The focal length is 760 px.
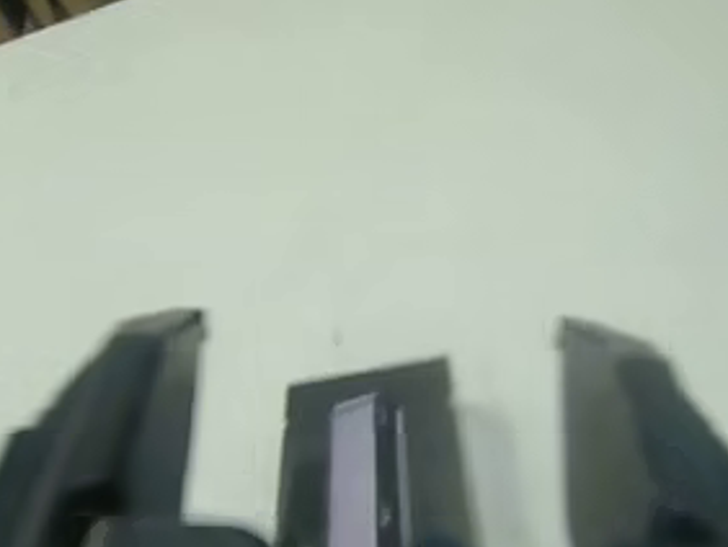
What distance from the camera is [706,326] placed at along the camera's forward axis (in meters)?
0.242

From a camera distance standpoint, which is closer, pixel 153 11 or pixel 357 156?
pixel 357 156

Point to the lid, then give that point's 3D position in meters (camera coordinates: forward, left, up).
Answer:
(362, 481), at (0.203, 0.000, -0.057)

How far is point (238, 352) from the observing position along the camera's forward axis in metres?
0.295

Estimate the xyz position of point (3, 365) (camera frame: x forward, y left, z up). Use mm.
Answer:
(331, 156, -40)

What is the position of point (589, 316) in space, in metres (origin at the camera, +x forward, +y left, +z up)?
(0.259, -0.077, -0.015)

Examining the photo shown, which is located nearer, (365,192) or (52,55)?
(365,192)

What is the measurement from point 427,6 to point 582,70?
13.8cm

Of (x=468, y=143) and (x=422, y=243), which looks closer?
(x=422, y=243)

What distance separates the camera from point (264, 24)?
535mm

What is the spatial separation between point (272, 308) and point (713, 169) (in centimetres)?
18.0

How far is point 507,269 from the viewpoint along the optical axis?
0.947ft

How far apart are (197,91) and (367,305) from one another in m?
0.246

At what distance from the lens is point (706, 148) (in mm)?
312

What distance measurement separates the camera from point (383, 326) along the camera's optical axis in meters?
0.284

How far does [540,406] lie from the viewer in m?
0.235

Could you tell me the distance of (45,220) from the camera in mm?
418

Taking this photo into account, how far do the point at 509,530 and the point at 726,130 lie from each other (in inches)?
7.88
